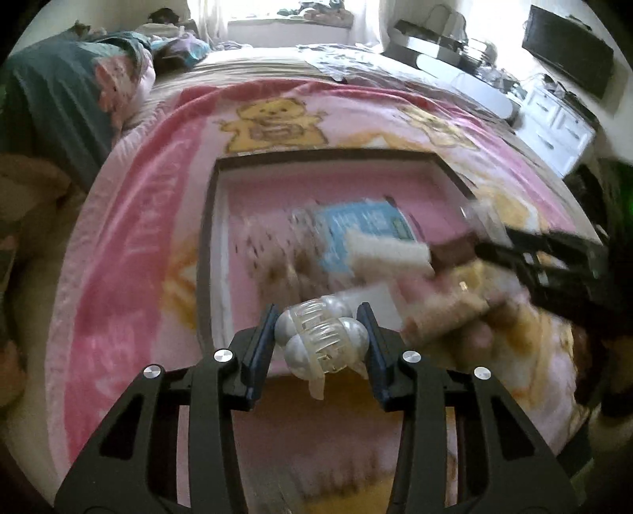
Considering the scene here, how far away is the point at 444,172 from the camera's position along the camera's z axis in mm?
299

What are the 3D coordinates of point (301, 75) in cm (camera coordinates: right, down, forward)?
(-4.8, -57.2, 64.0)

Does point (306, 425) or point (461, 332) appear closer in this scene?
point (306, 425)

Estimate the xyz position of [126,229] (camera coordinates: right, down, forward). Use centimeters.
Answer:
(-22.3, -2.7, 22.2)

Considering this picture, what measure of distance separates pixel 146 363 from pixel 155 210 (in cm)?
17.7

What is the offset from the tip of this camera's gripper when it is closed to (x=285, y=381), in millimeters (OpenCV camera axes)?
(-22, 58, 26)

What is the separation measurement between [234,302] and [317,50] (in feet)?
4.982

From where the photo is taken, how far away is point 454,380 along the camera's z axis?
0.216 feet

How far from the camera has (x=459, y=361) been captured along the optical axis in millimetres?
165

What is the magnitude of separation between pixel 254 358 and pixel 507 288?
9.67 inches

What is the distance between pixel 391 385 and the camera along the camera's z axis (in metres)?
0.067

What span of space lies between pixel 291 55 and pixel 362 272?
1.207 meters

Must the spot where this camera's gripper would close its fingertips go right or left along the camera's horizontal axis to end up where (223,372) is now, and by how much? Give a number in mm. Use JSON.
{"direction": "left", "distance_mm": 30}

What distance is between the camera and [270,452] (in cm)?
12.3

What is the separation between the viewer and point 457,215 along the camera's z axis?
0.281 metres

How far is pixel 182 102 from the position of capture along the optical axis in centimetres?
39.3

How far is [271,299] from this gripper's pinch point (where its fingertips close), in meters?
0.053

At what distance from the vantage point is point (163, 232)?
0.226 meters

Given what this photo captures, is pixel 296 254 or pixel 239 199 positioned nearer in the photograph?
pixel 296 254

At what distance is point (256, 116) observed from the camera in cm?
39.3

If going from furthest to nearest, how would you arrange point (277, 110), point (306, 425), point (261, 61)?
point (261, 61)
point (277, 110)
point (306, 425)

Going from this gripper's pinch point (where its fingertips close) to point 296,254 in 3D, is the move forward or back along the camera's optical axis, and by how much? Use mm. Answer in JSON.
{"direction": "forward", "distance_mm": 59}

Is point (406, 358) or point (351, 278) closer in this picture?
point (406, 358)

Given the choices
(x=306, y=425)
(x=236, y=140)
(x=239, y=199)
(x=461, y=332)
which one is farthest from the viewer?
(x=236, y=140)

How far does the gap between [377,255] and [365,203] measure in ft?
0.338

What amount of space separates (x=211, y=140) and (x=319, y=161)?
19.3cm

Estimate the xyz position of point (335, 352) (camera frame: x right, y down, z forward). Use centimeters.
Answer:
(0.7, 3.9, 8.9)
